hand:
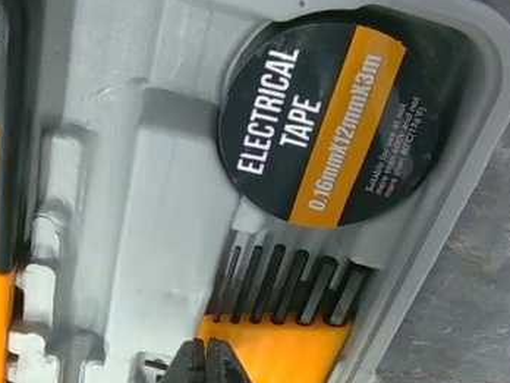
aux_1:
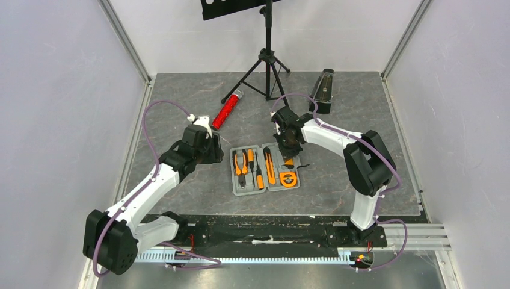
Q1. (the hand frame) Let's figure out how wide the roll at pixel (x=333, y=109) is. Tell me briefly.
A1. Probably around 42mm.

